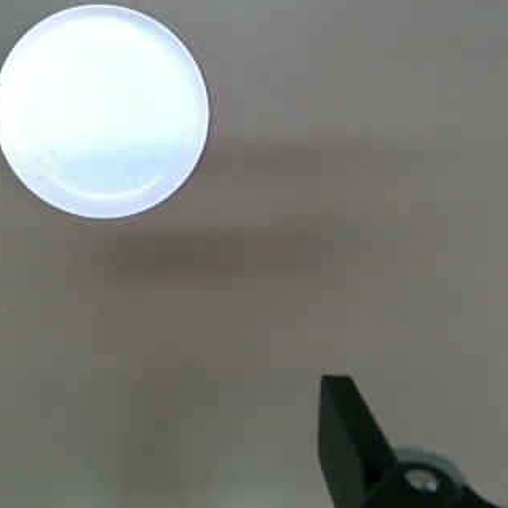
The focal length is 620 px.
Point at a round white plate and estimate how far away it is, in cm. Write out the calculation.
Location: (103, 111)
Opposite edges: (101, 5), (101, 218)
Apparent size = 218 - 5 = 213 px
Physical size: about 18.5 cm
Depth = focal length * physical size / apparent size = 620 * 18.5 / 213 = 53.8 cm
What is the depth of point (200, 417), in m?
0.611
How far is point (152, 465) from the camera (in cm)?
62.2
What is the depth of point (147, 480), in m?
0.625
